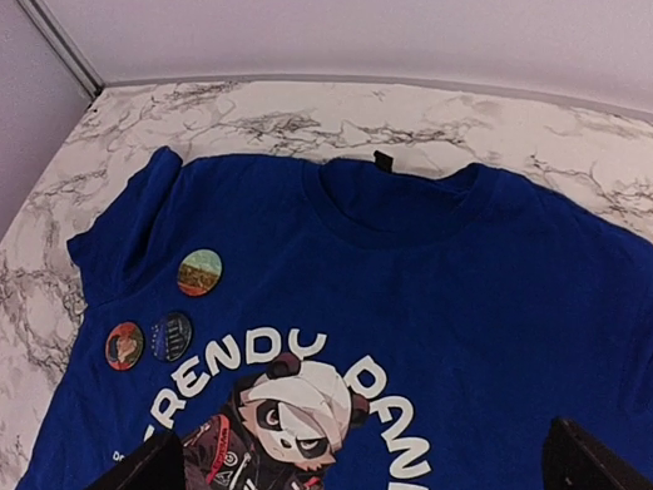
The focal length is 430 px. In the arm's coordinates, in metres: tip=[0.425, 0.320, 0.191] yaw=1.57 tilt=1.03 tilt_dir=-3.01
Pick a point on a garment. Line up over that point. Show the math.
Garment: pixel (445, 315)
Where the gripper would land: (422, 472)
Offset right in the picture ~ 0.022 m
Offset up in the picture ~ 0.103 m
Picture right, in the arm's axes = (cos(yaw), sin(yaw)) = (cos(1.57), sin(1.57)) = (0.001, 1.000)
Picture up, in the arm's axes = (-sin(yaw), cos(yaw)) = (-1.000, 0.001)
Move = offset right * picture right + offset up * picture up = 0.022 * (0.001, 1.000) + 0.103 * (-1.000, 0.001) = (-0.103, 0.022) m
Goal = tip + move = (0.425, 0.320) + (-0.103, 0.022) = (0.322, 0.342) m
Length of the move = sqrt((-0.103)**2 + 0.022**2) = 0.105 m
Lined up before the move (within 0.02 m)? 0.105 >= 0.02, so no
